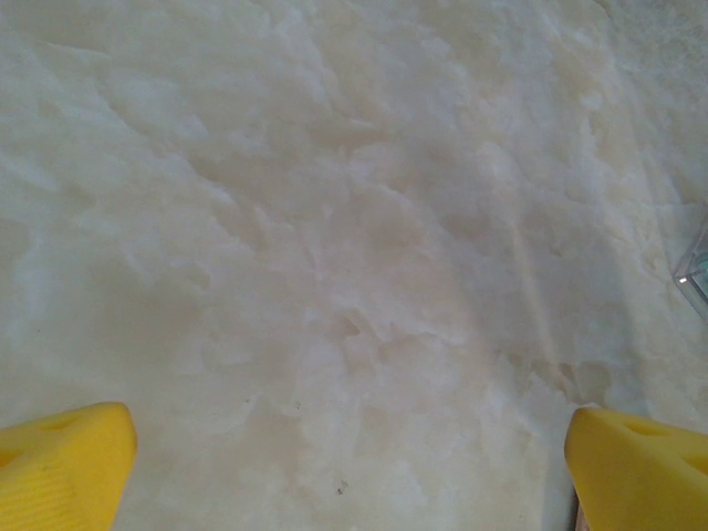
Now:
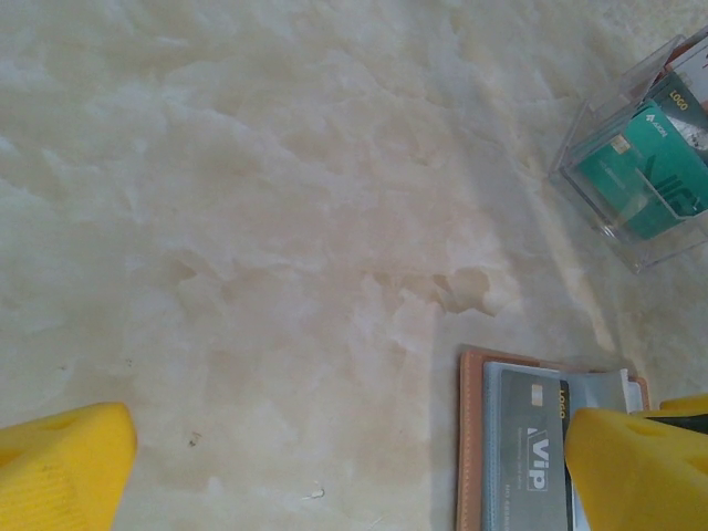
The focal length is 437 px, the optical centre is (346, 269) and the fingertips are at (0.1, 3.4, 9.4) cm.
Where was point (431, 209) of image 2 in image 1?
[563, 299]
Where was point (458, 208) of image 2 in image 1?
[587, 301]
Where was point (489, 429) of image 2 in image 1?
out of view
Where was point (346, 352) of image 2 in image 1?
[478, 426]
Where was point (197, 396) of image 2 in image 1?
[348, 447]
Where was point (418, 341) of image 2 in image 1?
[542, 427]
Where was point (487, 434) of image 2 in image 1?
out of view
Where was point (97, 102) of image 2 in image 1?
[299, 170]
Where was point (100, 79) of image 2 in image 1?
[303, 150]
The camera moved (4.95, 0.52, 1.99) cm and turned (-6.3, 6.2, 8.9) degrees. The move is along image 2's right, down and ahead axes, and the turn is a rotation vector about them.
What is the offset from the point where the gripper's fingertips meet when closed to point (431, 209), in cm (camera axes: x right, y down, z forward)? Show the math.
Match in image 1: (563, 299)
Lens distortion: small
Corrected for the turn = (563, 299) rotated by (6.3, -6.2, -8.9) degrees = (506, 222)
Shift in x = 506 - 431 = 75 px
Pixels from centre = 506 - 346 = 160 px
Depth = (focal length × move right - pixels from centre × move ahead) / shift = (437 × 4.95 - 160 × 1.99) / 75 = (2163.15 - 318.4) / 75 = 1844.75 / 75 = 24.6 cm
Right of the camera = (x - centre x) × depth / focal length = (431 - 346) × 24.6 / 437 = 4.8 cm
Down from the camera = (y - centre y) × depth / focal length = (209 - 269) × 24.6 / 437 = -3.4 cm
Offset = (right, down, depth) - fingertips = (4.8, -3.4, 24.6) - (0.1, 3.4, 9.4) = (4.7, -6.8, 15.2) cm
Would closing now pinch that exact spot? no
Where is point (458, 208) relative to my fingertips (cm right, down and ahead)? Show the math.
Match in image 1: (587, 301)
Lens distortion: small
Corrected for the turn = (587, 301) rotated by (6.3, -6.2, -8.9) degrees = (528, 220)
Shift in x = 528 - 458 = 70 px
Pixels from centre = 528 - 346 = 182 px
Depth = (focal length × move right - pixels from centre × move ahead) / shift = (437 × 4.95 - 182 × 1.99) / 70 = (2163.15 - 362.18) / 70 = 1800.97 / 70 = 25.7 cm
Right of the camera = (x - centre x) × depth / focal length = (458 - 346) × 25.7 / 437 = 6.6 cm
Down from the camera = (y - centre y) × depth / focal length = (208 - 269) × 25.7 / 437 = -3.6 cm
Offset = (right, down, depth) - fingertips = (6.6, -3.6, 25.7) - (0.1, 3.4, 9.4) = (6.5, -7.0, 16.3) cm
Would closing now pinch that exact spot? no
